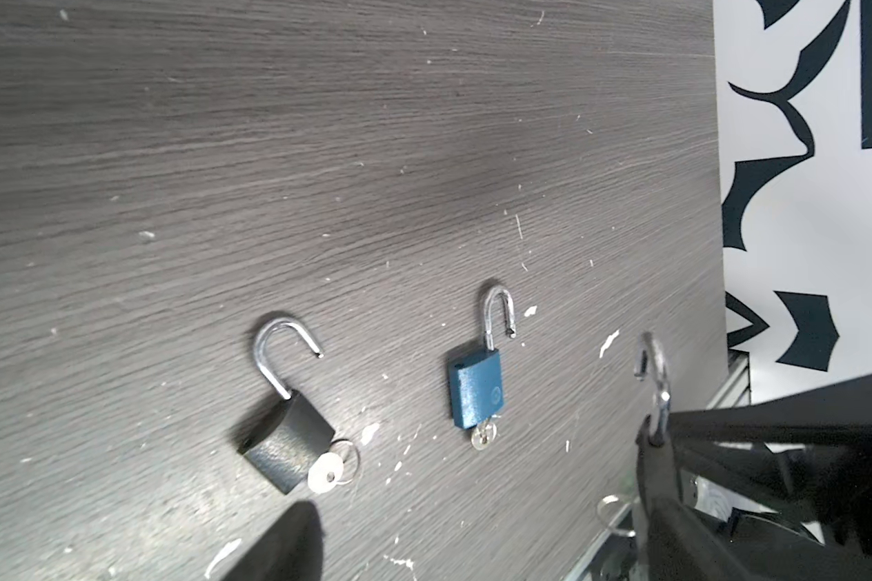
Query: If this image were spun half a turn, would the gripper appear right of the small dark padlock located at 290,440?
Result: no
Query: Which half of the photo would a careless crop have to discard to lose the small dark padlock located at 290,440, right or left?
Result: left
